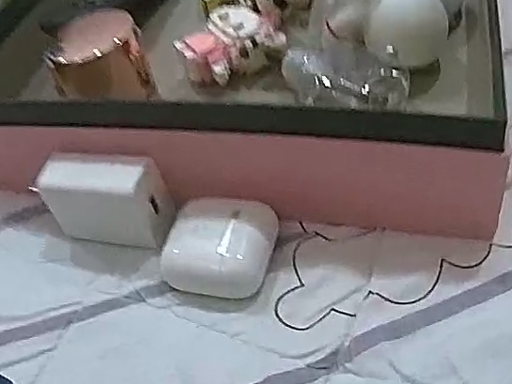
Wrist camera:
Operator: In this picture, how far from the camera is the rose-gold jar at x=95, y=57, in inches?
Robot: 10.1in
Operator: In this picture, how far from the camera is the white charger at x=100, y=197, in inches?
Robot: 9.0in
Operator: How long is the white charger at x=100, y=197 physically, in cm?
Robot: 6.2cm
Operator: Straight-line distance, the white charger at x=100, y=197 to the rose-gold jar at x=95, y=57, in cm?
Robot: 7.4cm
